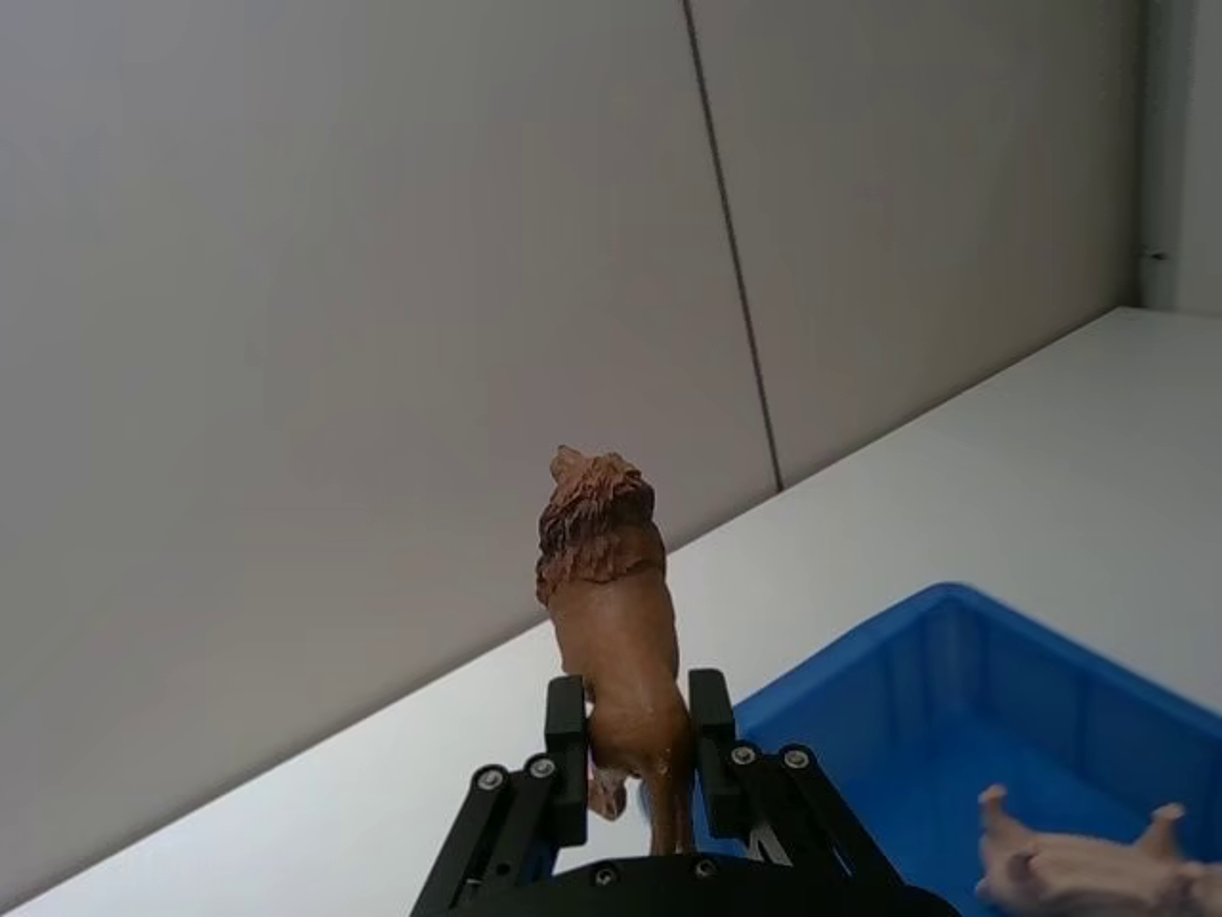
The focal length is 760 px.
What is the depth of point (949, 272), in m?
0.61
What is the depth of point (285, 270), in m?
0.39
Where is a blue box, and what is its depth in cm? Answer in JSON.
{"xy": [951, 696], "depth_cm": 35.6}
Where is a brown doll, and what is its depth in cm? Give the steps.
Pixel: (600, 574)
Endpoints: (561, 657), (677, 640)
Size in pixels = sqrt((677 - 561)**2 + (657 - 640)**2) = 117 px
True size ~ 2.6 cm
Distance from the camera = focal length * true size / size in pixels = 760 * 2.6 / 117 = 16.9 cm
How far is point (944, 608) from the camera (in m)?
0.33
